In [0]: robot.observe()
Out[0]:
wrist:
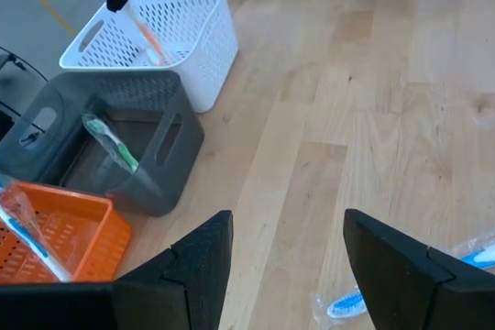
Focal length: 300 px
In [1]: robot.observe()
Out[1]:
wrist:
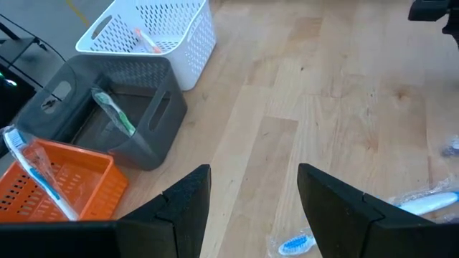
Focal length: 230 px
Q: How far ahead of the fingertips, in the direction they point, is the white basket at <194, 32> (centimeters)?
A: 26.8
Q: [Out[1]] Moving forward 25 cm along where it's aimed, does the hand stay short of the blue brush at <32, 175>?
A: no
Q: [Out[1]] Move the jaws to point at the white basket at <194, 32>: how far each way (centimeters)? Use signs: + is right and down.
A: -6.5, -7.5
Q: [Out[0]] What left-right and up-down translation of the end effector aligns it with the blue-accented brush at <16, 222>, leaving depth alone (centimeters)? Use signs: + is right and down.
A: -25.7, +9.9
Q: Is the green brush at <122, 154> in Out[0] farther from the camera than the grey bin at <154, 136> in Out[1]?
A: yes
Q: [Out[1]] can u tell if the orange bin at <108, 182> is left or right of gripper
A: left
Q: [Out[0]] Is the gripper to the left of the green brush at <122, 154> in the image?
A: no
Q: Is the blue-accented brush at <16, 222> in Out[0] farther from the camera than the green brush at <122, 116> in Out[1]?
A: no
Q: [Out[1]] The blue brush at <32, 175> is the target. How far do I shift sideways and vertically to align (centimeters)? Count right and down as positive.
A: -26.1, +9.6
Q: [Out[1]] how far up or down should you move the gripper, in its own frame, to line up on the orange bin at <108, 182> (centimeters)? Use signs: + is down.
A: +9.2
